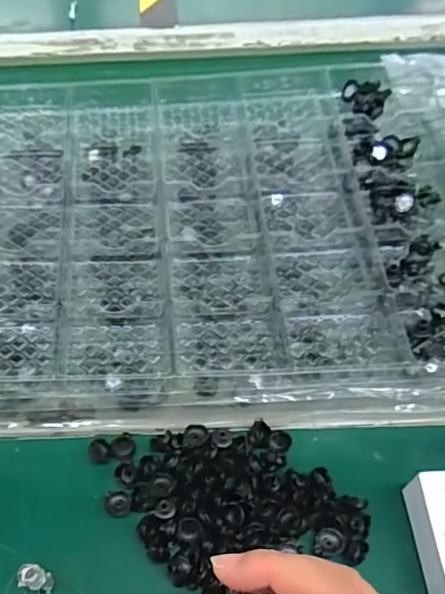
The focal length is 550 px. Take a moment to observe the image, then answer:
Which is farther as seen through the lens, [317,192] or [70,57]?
[70,57]

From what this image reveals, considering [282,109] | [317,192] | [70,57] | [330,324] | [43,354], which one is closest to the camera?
[43,354]

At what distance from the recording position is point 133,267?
406mm

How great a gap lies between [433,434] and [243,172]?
0.251 meters

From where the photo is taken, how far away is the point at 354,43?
686mm

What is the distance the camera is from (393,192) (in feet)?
1.496

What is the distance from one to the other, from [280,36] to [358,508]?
0.528 metres

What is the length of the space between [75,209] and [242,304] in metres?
0.152

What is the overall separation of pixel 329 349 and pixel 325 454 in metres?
0.067

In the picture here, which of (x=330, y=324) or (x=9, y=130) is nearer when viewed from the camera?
(x=330, y=324)

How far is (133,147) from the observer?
0.503m

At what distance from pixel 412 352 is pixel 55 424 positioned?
0.756ft

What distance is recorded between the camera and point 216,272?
41.1 cm

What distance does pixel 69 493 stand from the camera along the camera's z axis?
0.315 metres

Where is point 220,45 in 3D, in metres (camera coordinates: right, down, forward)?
(-0.011, -0.243, 0.676)

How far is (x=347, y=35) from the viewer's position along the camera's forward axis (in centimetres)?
69.3

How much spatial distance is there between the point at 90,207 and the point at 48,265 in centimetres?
6.7

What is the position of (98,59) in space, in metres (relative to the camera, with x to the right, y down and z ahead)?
(-0.139, -0.236, 0.665)

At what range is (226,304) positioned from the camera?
39.1 cm

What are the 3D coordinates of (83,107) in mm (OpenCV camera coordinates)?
(-123, -150, 519)

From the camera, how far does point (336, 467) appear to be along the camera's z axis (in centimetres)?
34.9

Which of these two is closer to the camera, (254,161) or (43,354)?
(43,354)

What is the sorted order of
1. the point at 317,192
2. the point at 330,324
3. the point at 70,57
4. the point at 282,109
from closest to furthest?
the point at 330,324 < the point at 317,192 < the point at 282,109 < the point at 70,57
